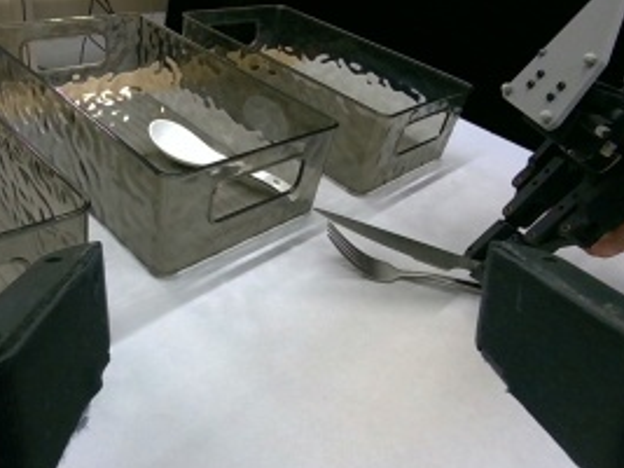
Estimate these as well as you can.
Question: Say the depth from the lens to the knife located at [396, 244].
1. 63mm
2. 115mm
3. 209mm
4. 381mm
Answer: 4. 381mm

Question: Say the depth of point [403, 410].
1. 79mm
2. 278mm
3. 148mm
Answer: 2. 278mm

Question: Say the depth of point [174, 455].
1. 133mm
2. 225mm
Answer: 2. 225mm

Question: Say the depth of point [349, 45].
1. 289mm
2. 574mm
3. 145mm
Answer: 2. 574mm

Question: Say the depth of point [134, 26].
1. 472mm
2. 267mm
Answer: 1. 472mm

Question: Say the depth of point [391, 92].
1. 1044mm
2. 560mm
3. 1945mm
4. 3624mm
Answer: 2. 560mm

